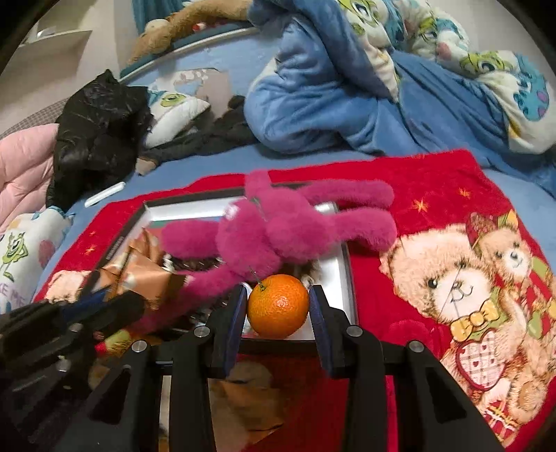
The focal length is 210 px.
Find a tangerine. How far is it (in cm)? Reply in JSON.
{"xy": [278, 306], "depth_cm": 10.6}
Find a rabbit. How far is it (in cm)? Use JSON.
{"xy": [275, 229], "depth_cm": 15.0}
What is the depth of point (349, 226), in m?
0.181
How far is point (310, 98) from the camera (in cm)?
42.2
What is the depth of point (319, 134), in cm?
45.4
